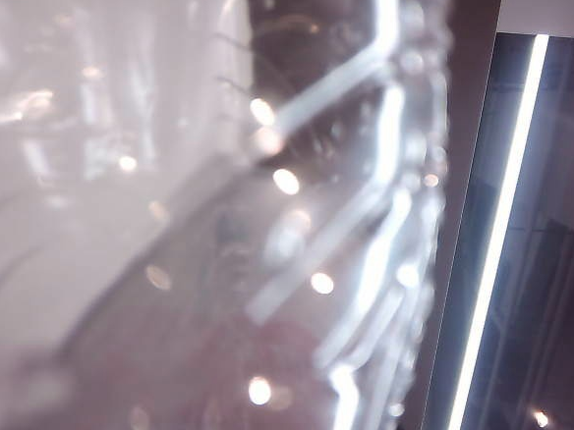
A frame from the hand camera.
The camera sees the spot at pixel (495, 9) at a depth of 50.6 centimeters.
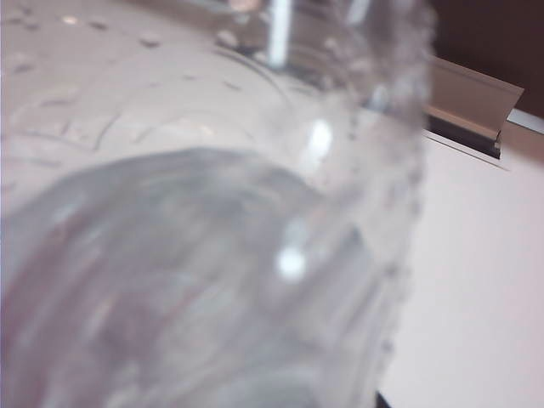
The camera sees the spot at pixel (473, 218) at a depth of 31.9 centimeters.
